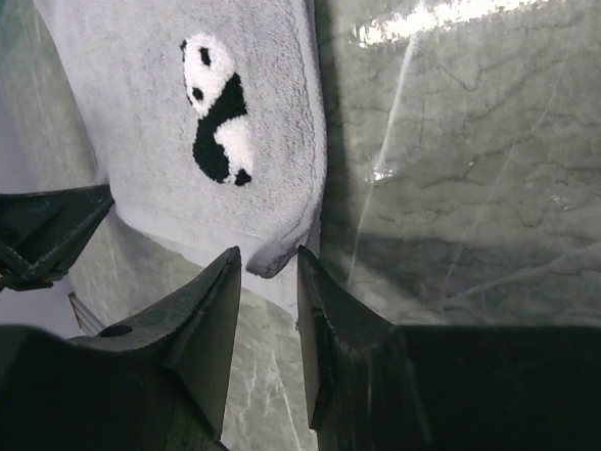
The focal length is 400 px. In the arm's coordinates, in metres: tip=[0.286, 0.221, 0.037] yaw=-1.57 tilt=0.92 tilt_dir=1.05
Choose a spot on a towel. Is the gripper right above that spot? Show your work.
Towel: pixel (183, 118)
Going straight down, the gripper lands at: (298, 243)
Error right in the picture ≈ -0.083 m
Error up in the picture ≈ 0.034 m
Picture right, in the arm's axes = (cos(yaw), sin(yaw)) = (cos(-1.57), sin(-1.57)) = (0.001, -1.000)
Picture up, in the arm's axes = (-sin(yaw), cos(yaw)) = (1.000, 0.001)
Move = error right × picture right + error up × picture up = -0.083 × (0.001, -1.000) + 0.034 × (1.000, 0.001) = (0.034, 0.083) m
Target = tip + move = (0.286, 0.221) + (0.034, 0.083) = (0.320, 0.304) m
Distance to move = √(0.034² + 0.083²) = 0.090 m
Lined up (within 0.02 m)? 0.090 ≥ 0.02, so no
